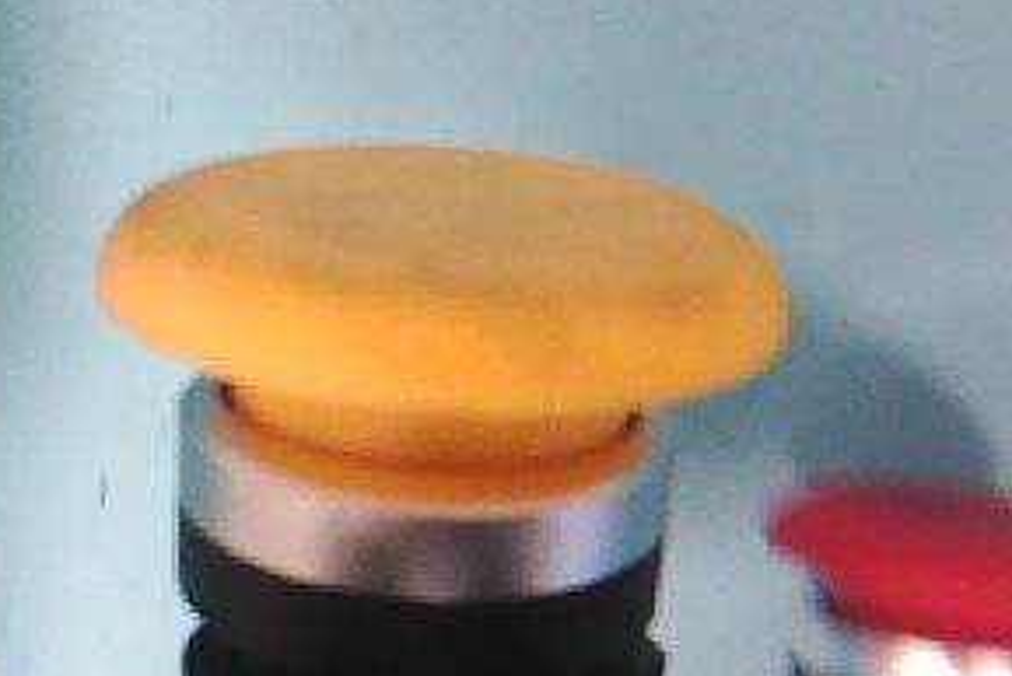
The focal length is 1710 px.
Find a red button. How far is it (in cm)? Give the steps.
Pixel: (954, 562)
Opposite edges: (950, 640), (967, 487)
Size in the image = √((967 − 950)² + (640 − 487)²) = 154 px
True size ≈ 1.5 cm
Depth = focal length × true size ÷ size in the image = 1710 × 1.5 ÷ 154 = 16.7 cm
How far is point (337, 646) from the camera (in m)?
0.095
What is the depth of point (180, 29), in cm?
19.7
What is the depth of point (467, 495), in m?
0.093
